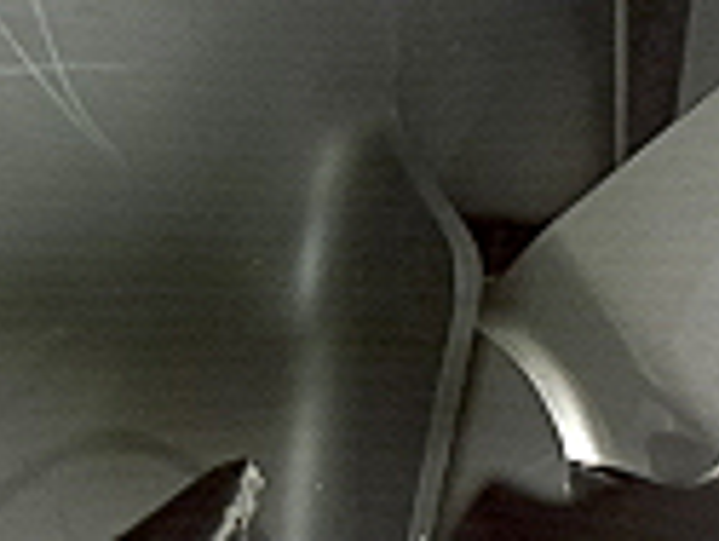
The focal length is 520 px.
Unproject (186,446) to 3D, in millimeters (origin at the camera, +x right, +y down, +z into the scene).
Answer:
(-57, 58, 163)

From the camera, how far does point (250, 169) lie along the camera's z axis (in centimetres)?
16.4

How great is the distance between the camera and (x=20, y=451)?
0.446ft

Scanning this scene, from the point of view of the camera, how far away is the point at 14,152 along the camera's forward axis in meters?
0.13

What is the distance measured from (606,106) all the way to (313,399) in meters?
0.24

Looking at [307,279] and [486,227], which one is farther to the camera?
[486,227]

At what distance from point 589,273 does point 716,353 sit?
3.5 centimetres

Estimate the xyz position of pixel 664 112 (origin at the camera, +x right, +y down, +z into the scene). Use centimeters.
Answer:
(17.2, -8.9, 30.7)

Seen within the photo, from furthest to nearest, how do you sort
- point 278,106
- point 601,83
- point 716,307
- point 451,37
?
point 601,83 → point 451,37 → point 278,106 → point 716,307

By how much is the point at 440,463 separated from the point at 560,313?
61 millimetres

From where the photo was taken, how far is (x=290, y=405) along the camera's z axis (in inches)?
7.08

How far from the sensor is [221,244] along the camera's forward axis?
0.16 metres

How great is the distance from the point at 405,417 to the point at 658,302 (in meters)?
0.08

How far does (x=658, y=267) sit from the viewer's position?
139mm

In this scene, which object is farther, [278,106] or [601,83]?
[601,83]

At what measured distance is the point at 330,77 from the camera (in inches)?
6.96

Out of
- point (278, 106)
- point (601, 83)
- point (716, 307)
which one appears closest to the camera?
point (716, 307)

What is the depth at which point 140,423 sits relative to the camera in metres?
0.15

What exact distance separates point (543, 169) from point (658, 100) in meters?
0.09

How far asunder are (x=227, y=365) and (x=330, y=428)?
0.145ft

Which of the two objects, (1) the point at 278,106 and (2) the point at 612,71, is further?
(2) the point at 612,71

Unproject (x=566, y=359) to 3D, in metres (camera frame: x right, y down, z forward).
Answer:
(0.060, 0.026, 0.154)

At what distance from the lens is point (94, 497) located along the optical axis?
0.15 meters
